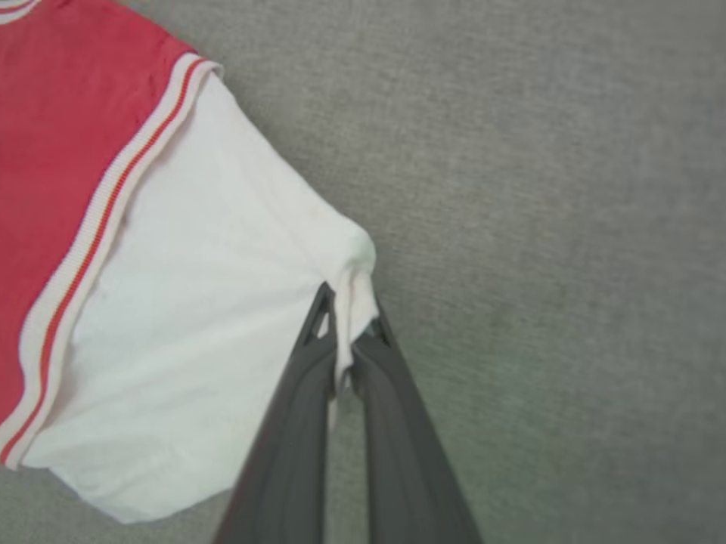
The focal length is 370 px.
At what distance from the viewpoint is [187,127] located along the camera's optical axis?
134 mm

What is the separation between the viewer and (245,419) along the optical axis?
4.58 inches

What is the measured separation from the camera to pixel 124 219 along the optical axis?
131 millimetres

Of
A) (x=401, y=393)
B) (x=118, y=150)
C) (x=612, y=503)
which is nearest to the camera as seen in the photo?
(x=401, y=393)

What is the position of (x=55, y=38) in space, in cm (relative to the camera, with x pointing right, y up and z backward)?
(-13.3, 10.2, -14.5)

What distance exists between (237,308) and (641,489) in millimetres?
139

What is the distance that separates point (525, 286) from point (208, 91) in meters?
0.132

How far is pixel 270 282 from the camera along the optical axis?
0.119 metres

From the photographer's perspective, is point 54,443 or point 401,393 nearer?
point 401,393

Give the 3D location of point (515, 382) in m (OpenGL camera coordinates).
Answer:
(0.048, -0.035, -0.119)

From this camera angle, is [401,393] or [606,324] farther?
[606,324]

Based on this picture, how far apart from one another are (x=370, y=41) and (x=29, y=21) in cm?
15.3

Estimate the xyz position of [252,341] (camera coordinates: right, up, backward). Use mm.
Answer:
(-36, -22, -118)

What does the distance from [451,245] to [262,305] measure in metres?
0.066

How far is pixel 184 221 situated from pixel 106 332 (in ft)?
0.156

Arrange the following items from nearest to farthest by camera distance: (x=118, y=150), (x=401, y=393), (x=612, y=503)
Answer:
(x=401, y=393) < (x=612, y=503) < (x=118, y=150)

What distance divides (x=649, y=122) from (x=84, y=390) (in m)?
0.219

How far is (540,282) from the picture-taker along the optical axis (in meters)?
0.122

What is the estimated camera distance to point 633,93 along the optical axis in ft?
0.432

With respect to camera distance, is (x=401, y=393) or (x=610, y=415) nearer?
(x=401, y=393)

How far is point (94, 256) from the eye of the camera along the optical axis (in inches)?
5.06

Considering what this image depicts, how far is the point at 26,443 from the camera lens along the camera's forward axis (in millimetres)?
121

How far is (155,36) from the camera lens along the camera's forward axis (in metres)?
0.141
